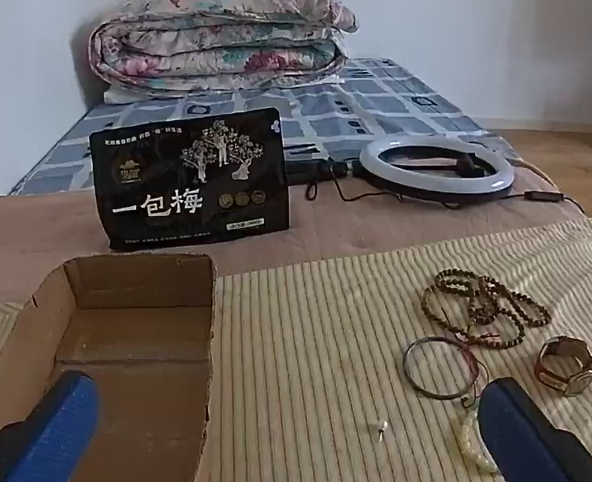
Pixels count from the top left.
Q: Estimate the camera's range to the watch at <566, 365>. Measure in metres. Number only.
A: 0.372
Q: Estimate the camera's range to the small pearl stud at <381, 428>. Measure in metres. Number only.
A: 0.331
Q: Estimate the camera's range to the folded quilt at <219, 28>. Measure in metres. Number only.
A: 1.153
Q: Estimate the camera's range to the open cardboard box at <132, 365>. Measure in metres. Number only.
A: 0.384
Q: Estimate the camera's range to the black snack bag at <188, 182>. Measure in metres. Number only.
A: 0.546
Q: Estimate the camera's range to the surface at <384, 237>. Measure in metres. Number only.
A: 0.568
